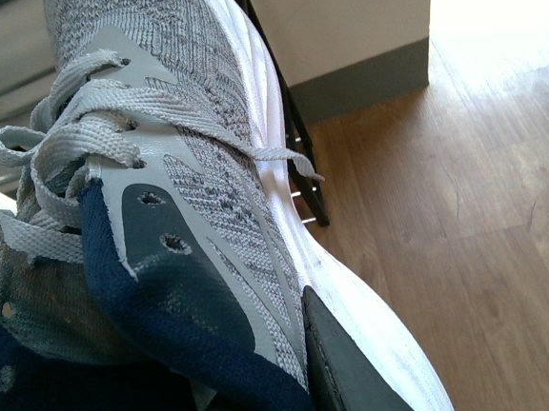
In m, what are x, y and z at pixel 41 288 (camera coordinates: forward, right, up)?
(0.091, -0.058, -0.021)

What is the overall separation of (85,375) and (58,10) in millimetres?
140

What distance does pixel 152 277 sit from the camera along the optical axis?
0.060 metres

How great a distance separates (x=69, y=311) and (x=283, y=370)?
0.060 metres

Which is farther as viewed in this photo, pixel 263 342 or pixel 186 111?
pixel 186 111

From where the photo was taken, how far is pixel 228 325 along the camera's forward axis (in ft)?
0.212

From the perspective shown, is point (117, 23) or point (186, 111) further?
point (117, 23)

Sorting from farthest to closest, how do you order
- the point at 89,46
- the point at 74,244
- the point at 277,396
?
the point at 89,46 > the point at 74,244 > the point at 277,396

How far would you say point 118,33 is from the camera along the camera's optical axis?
0.125 m

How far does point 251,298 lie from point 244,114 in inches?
3.13

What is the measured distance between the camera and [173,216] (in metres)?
0.073

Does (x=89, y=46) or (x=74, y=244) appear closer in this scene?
(x=74, y=244)

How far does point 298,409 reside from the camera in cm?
6.1

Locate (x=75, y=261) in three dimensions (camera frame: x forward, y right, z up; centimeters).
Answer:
(8.8, -4.7, -1.3)

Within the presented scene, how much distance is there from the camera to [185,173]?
0.085 m

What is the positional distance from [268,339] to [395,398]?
0.024 metres

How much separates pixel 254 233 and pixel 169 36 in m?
0.080

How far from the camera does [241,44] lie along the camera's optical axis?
0.520 feet

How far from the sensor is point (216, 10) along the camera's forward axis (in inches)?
5.93

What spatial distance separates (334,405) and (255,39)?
0.523 feet

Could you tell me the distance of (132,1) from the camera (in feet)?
0.448

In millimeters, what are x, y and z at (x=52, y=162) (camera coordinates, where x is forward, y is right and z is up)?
(85, -51, 10)

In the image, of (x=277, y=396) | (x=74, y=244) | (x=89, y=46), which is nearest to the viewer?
(x=277, y=396)
